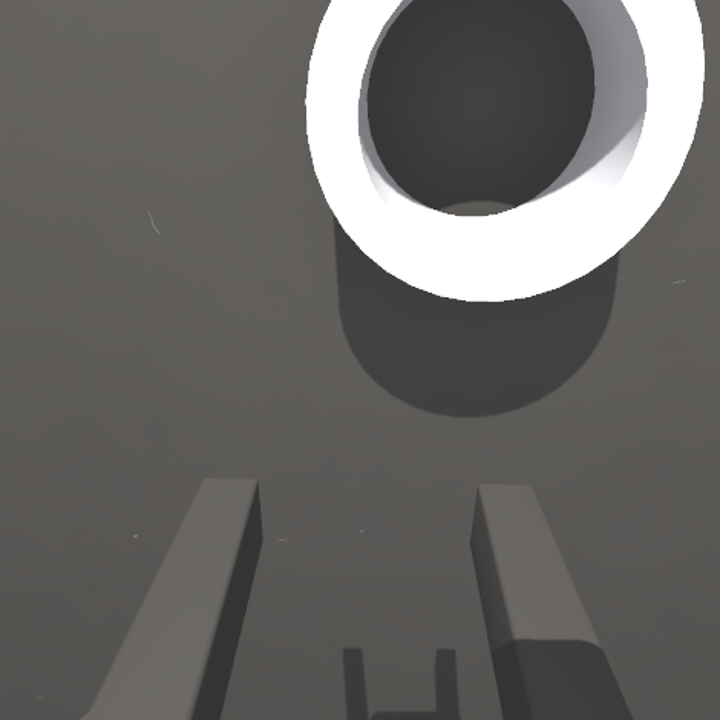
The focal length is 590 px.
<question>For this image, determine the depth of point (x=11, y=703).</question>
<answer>around 0.378 m</answer>
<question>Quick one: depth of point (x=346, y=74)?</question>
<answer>around 0.156 m</answer>
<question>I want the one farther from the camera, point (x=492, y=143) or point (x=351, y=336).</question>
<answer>point (x=351, y=336)</answer>
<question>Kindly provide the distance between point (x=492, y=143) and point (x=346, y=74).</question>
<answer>around 0.070 m</answer>
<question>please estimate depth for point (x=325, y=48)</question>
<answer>around 0.153 m</answer>
